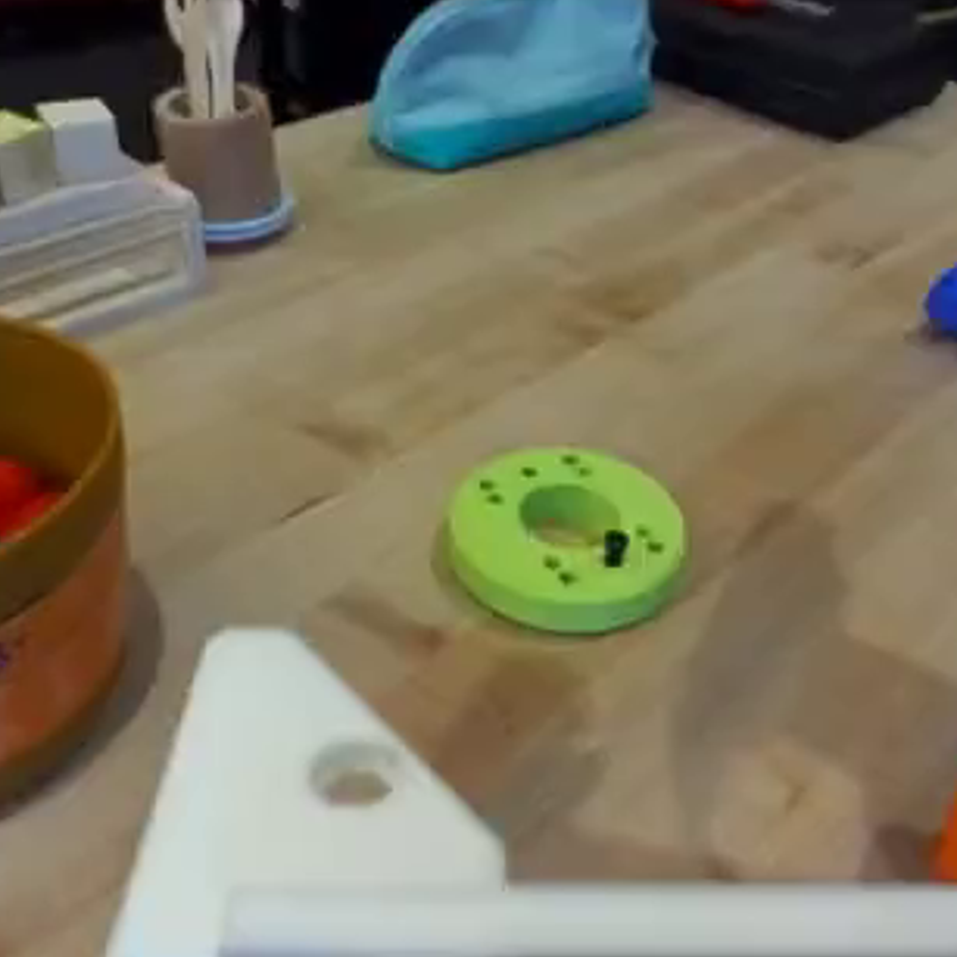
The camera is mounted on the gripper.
For a two-finger grasp, how wide is the lime-green disc at x=562, y=531? ~8.6 centimeters
Give me the range from the camera to the lime-green disc at x=562, y=531. ~43.9 centimeters
